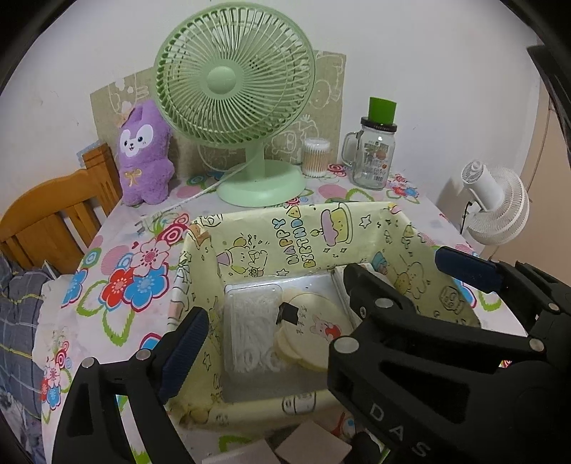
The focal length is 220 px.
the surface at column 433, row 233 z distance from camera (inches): 12.7
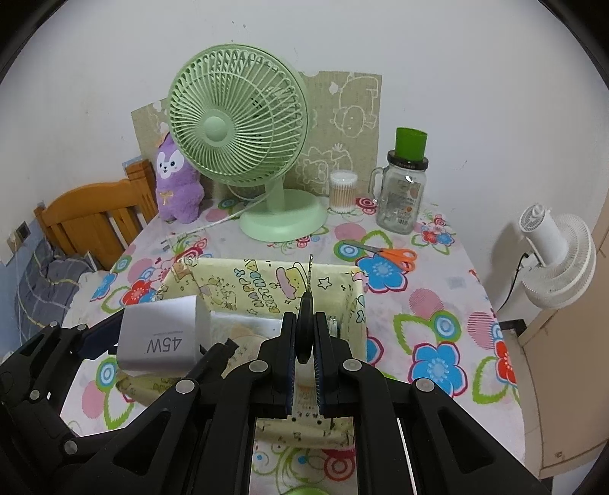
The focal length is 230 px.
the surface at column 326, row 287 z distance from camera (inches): 9.0
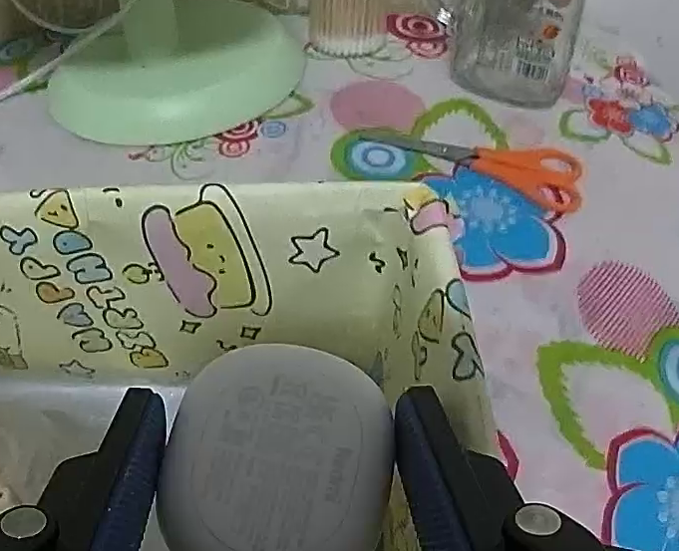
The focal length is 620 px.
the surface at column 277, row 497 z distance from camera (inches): 4.1
